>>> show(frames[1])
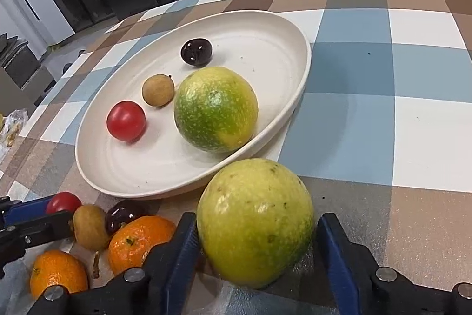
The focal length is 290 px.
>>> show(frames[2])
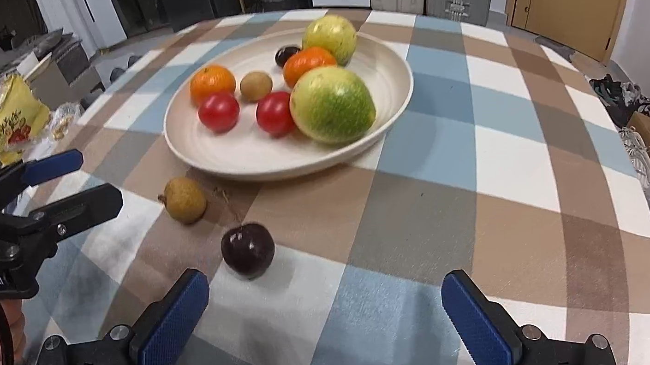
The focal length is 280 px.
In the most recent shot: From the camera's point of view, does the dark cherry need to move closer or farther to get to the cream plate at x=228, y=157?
Farther.

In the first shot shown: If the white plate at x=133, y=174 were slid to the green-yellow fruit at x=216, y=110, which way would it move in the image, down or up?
Up.

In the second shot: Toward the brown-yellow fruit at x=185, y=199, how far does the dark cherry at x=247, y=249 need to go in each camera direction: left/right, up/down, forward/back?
Left: 51 millimetres, up: 25 millimetres and forward: 25 millimetres.

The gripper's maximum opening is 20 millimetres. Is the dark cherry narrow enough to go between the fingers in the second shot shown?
No.

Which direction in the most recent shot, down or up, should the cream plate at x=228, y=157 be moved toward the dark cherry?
Down.

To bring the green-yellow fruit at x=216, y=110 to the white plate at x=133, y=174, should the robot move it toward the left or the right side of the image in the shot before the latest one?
Left.

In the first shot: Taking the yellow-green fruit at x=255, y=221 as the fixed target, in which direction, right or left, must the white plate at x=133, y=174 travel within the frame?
Right.

